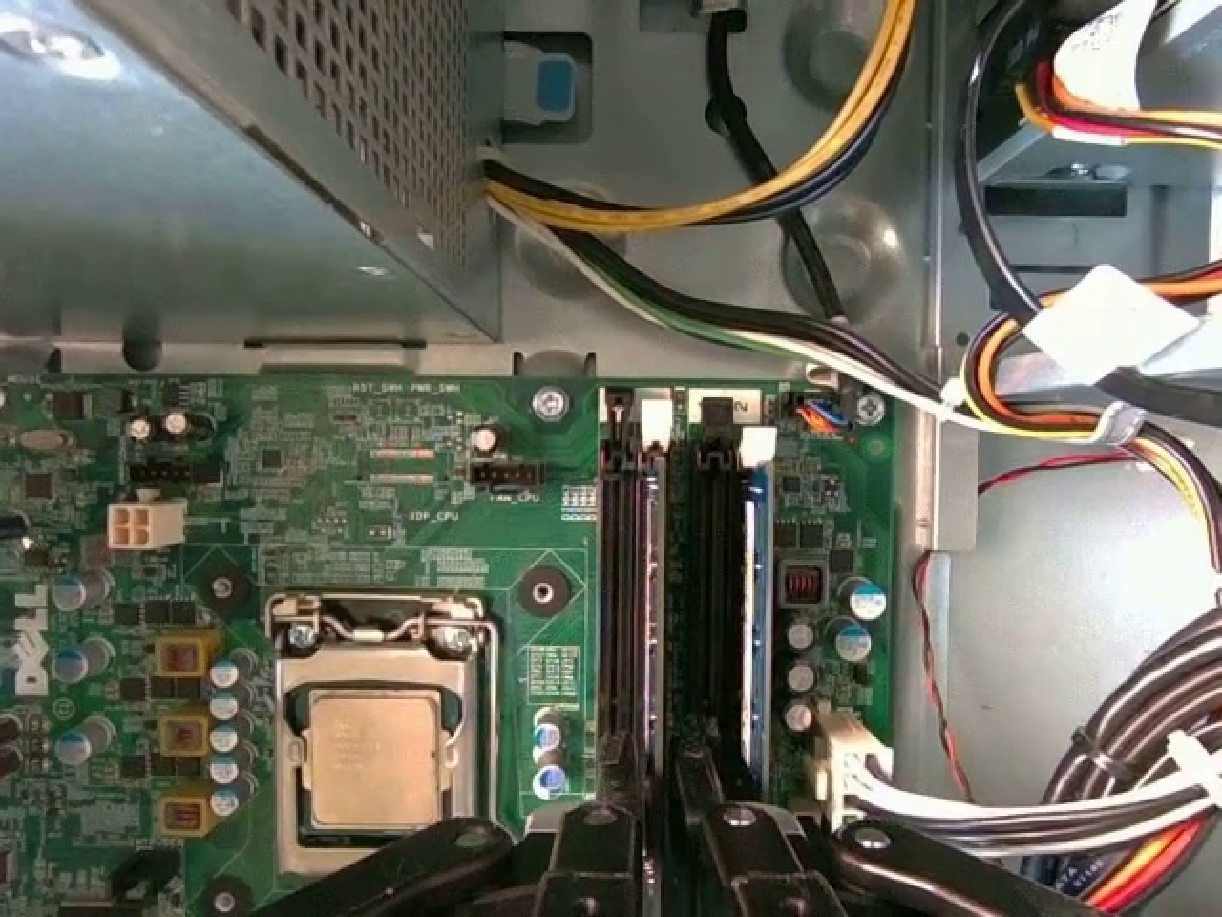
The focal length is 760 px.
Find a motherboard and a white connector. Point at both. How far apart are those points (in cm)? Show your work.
Motherboard: pixel (325, 616), depth ≈ 17.4 cm
White connector: pixel (149, 524), depth ≈ 16.5 cm
Difference across the image ≈ 4.2 cm
Depth difference = 17.4 − 16.5 = 0.9 cm
Total distance = √(difference across the image² + depth difference²) = √(4.2² + 0.9²) = 4.3 cm
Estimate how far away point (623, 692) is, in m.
0.16
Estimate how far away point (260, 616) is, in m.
0.18
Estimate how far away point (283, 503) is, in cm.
17.7
